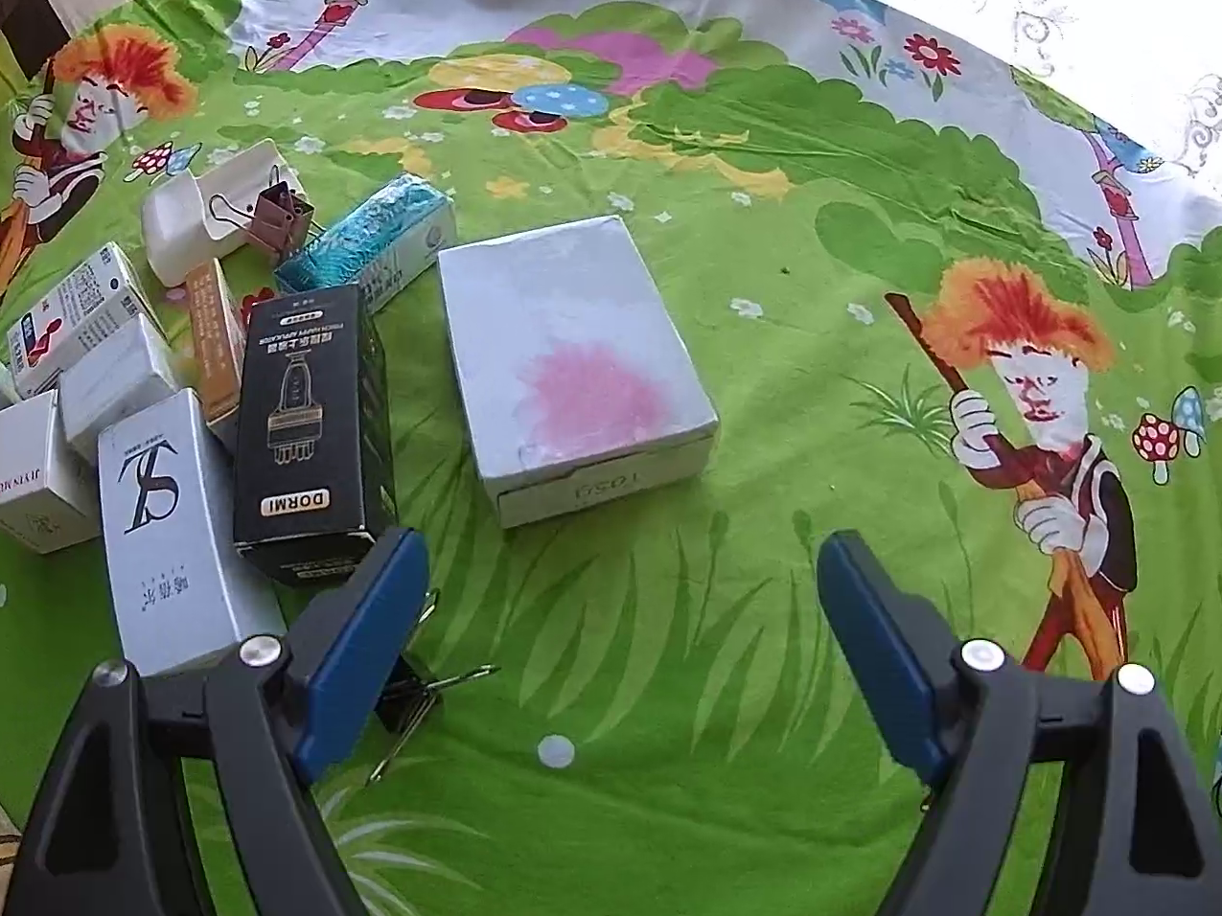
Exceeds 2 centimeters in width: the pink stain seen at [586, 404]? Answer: yes
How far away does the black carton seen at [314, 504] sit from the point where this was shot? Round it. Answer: 13 centimeters
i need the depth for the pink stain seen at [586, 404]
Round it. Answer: 16 centimeters
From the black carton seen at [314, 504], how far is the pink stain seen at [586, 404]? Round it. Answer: 8 centimeters
